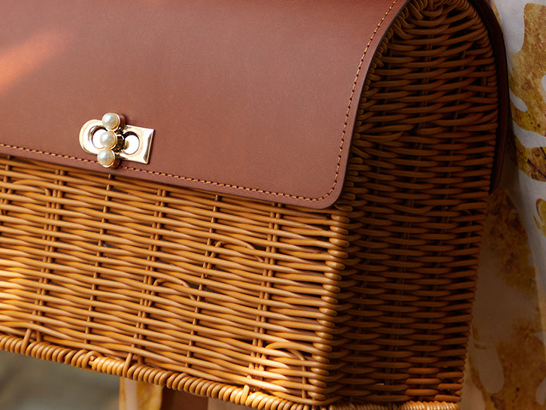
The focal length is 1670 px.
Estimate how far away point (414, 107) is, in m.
0.796
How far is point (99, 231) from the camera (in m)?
0.839
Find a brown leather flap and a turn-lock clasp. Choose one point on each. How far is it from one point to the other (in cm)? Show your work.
Brown leather flap: pixel (148, 50), depth ≈ 82.5 cm
Turn-lock clasp: pixel (116, 140), depth ≈ 81.8 cm
Difference across the image ≈ 4.7 cm
Depth difference = 82.5 - 81.8 = 0.7 cm
Distance = √(difference across the image² + depth difference²) = √(4.7² + 0.7²) = 4.8 cm
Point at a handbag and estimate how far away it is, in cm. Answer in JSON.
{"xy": [201, 161], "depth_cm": 80.7}
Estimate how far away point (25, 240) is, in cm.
85.2
